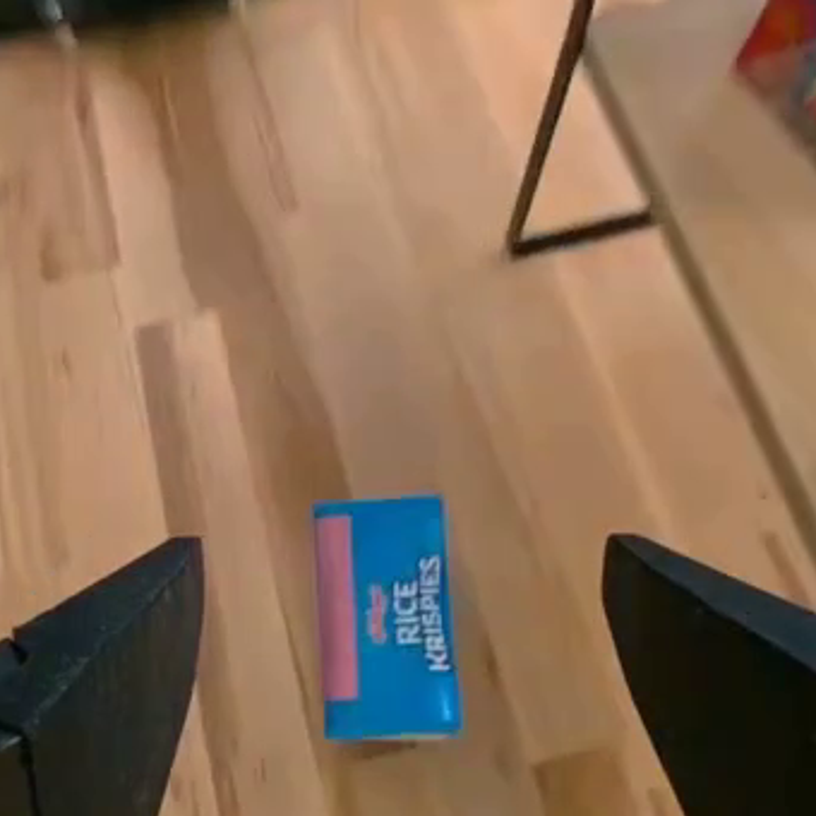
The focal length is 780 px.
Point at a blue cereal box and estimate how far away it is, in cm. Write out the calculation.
Pixel: (380, 538)
Endpoints: (380, 499), (394, 738)
Size in the image = √((394 − 380)² + (738 − 499)²) = 239 px
Real size ≈ 7.0 cm
Distance = focal length × real size / size in the image = 780 × 7.0 / 239 = 22.8 cm
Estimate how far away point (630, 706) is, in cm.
33.6
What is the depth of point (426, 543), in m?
0.238
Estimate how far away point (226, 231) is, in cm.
42.7
